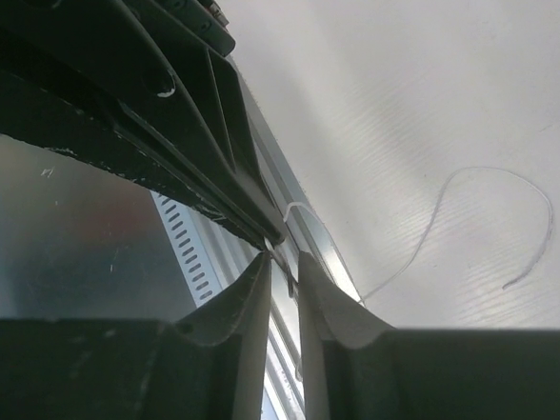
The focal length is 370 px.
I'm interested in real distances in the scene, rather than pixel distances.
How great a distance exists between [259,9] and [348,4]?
0.335 feet

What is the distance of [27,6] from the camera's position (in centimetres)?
8.0

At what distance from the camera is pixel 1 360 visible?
33mm

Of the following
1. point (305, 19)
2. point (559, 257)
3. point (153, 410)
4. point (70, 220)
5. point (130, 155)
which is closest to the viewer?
point (153, 410)

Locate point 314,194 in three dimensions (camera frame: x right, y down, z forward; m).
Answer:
(0.034, -0.015, 0.364)

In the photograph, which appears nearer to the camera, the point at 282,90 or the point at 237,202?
the point at 237,202

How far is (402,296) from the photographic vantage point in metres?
0.32

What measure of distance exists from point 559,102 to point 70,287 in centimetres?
56.4

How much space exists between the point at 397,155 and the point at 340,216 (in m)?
0.08

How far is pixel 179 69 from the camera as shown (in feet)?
0.41

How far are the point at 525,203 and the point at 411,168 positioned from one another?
9.2 centimetres

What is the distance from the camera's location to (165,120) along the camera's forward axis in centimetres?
11.1

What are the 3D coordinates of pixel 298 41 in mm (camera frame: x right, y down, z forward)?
(20, -176, 391)

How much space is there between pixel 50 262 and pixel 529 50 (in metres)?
0.59

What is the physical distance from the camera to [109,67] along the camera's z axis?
9.5cm

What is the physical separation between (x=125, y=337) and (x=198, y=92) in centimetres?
10.8

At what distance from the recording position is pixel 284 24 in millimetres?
400

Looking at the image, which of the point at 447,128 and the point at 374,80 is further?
the point at 374,80

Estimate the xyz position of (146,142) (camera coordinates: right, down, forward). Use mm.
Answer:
(-41, -21, 115)

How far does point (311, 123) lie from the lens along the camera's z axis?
374mm

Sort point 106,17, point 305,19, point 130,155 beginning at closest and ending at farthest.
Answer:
point 106,17
point 130,155
point 305,19

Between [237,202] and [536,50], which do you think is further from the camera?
[536,50]

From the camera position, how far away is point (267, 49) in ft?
1.33
